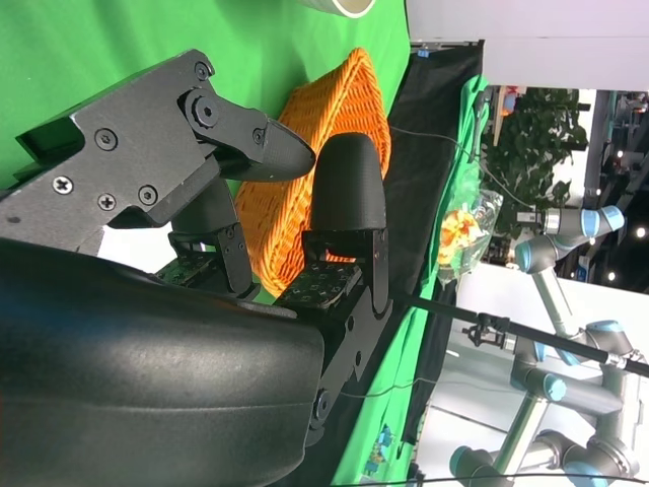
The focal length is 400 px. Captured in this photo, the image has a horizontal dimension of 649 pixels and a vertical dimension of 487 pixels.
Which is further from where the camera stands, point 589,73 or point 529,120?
point 529,120

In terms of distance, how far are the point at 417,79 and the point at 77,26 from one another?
3.536ft

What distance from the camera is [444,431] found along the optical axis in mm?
1781

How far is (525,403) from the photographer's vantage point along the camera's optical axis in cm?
130.6

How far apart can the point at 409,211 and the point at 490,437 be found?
1284 millimetres

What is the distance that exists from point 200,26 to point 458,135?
88.8cm

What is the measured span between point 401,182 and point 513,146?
3859 mm

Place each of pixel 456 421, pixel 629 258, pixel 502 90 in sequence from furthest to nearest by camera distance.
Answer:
pixel 629 258, pixel 502 90, pixel 456 421

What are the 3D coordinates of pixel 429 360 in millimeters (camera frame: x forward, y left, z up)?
(1238, -314, -372)

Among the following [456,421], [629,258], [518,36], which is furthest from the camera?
[629,258]

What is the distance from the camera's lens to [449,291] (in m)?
1.244

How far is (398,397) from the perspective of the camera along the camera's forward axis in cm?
98.5

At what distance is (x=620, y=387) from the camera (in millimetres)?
1463

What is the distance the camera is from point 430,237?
0.990 metres

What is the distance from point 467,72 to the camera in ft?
3.768

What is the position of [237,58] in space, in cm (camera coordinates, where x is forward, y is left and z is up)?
(37.5, 8.8, 17.6)

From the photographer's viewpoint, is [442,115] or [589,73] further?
[589,73]

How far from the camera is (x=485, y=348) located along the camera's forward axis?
1584 millimetres

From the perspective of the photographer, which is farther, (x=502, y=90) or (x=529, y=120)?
(x=529, y=120)

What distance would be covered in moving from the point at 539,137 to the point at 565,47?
7.093 feet

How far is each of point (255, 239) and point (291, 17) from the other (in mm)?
263

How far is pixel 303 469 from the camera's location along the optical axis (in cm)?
81.1

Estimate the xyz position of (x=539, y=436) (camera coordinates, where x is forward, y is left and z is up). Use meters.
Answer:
(1.485, -0.800, -0.741)
